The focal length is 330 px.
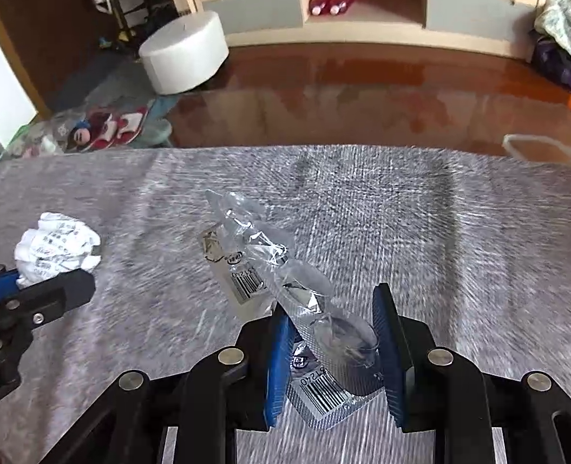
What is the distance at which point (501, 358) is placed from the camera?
0.580 feet

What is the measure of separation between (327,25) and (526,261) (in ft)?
4.290

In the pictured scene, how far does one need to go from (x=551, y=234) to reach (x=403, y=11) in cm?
134.9

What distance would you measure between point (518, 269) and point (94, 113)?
5.140 feet

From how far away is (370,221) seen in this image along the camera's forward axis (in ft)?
0.848

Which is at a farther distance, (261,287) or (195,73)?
(195,73)

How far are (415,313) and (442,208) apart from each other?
9.3cm

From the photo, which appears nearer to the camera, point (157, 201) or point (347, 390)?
point (347, 390)

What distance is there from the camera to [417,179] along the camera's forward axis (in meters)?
0.272

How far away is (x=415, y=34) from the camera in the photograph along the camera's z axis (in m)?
1.091

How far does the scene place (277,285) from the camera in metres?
0.131

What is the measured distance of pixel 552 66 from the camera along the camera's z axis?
84.8cm

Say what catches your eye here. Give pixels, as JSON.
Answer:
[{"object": "clear plastic blister pack", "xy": [279, 274]}]

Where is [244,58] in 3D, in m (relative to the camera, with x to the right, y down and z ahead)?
(-0.195, -0.729, 1.281)

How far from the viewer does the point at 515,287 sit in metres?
0.200

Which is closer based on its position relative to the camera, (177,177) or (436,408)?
(436,408)

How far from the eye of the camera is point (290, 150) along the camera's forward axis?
31.9cm

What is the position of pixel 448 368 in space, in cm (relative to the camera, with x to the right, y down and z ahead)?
(3.8, 3.4, 6.9)
